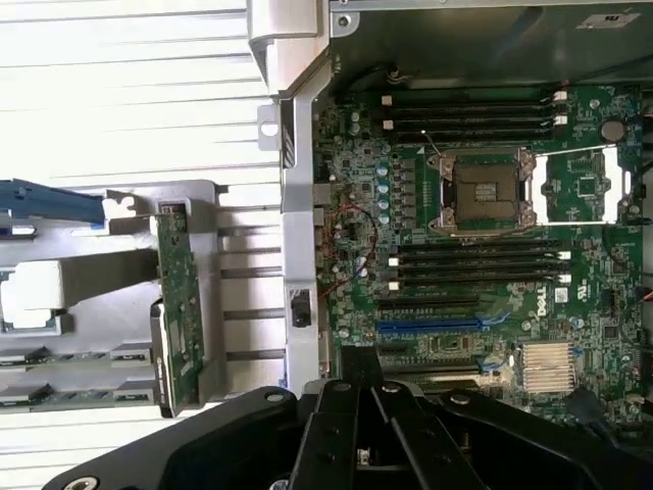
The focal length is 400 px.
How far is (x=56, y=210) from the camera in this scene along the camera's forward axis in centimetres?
27.9

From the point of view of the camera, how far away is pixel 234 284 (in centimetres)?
38.4

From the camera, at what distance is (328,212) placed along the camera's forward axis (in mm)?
358

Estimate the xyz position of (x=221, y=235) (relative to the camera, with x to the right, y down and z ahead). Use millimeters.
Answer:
(-99, -14, 382)

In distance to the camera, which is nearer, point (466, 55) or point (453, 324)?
point (466, 55)

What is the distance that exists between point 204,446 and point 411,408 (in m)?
0.049

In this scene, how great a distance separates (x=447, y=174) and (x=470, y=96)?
72mm

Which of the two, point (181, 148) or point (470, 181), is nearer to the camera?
point (470, 181)

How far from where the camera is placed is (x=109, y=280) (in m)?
0.293

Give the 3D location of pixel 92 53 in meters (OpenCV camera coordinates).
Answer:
(-0.222, -0.186, 0.377)

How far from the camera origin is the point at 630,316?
0.361 meters

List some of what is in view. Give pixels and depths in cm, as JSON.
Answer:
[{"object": "ram", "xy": [65, 356], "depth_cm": 36.5}, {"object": "gray holder", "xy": [122, 317], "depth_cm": 37.3}]

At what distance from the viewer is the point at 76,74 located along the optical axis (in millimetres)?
377

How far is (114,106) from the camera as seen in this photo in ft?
1.240

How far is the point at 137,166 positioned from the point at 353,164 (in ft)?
0.673

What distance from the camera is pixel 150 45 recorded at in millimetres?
376

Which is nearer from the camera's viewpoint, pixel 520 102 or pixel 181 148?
pixel 520 102

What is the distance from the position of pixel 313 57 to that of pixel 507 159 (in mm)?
225
